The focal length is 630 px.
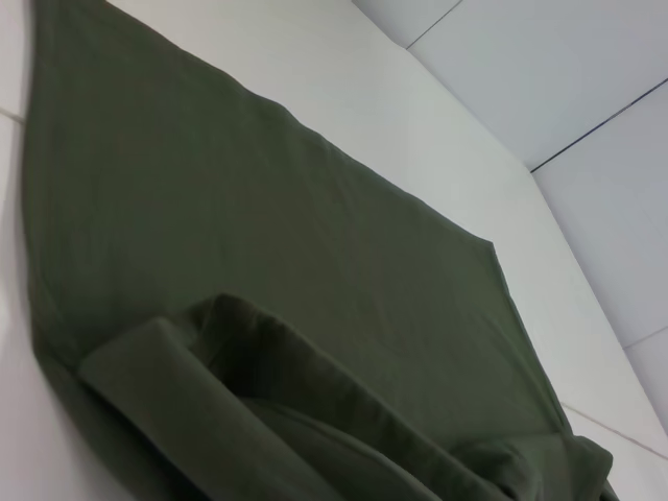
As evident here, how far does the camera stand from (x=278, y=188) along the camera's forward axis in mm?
431

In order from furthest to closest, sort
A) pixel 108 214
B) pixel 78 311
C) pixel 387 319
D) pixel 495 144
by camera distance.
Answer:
1. pixel 495 144
2. pixel 387 319
3. pixel 108 214
4. pixel 78 311

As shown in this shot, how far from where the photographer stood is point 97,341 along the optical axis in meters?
0.252

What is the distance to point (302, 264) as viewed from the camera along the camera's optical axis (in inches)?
15.72

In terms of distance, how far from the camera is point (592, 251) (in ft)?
3.525

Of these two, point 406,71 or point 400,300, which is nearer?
point 400,300

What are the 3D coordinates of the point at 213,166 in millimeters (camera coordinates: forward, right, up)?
(386, -69, 53)

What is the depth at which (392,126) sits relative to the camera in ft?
2.319

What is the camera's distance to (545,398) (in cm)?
58.8

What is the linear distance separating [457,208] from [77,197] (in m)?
0.509

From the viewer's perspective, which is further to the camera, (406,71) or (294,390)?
(406,71)

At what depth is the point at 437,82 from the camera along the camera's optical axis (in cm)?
99.9

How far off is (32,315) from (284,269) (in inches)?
6.54

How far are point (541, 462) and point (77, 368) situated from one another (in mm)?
368

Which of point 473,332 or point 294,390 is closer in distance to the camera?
point 294,390

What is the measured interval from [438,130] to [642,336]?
1.491 feet

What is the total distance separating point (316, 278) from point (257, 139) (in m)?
0.114

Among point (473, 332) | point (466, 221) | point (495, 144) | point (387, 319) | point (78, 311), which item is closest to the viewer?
point (78, 311)

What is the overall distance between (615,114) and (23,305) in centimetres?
110.9

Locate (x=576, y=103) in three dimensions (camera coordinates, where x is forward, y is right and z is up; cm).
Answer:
(109.6, 42.6, 25.8)

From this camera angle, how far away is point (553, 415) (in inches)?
22.73

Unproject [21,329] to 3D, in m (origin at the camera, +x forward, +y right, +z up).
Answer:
(0.233, -0.111, -0.027)

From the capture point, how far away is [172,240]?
0.320m
